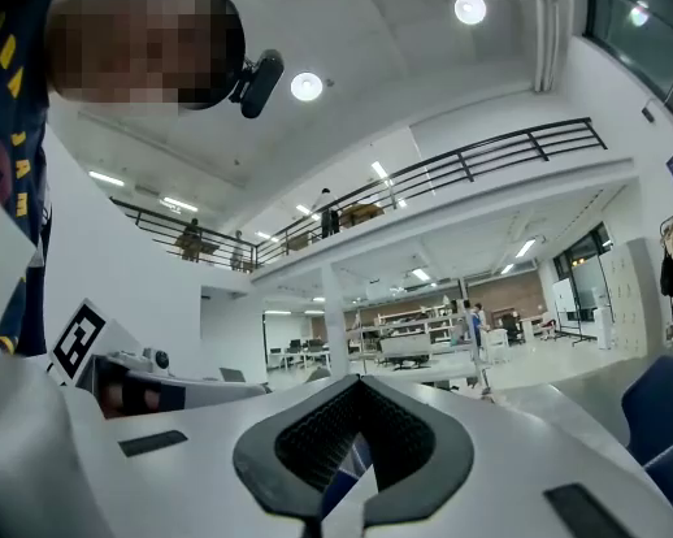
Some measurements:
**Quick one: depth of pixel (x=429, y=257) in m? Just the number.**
4.06

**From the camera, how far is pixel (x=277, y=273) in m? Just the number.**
4.35

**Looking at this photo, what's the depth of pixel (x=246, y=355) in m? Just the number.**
5.51

